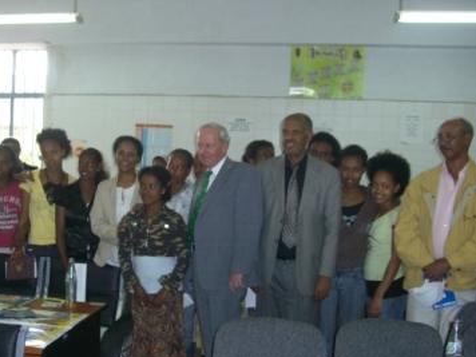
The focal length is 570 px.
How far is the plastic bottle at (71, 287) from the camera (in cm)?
276.4
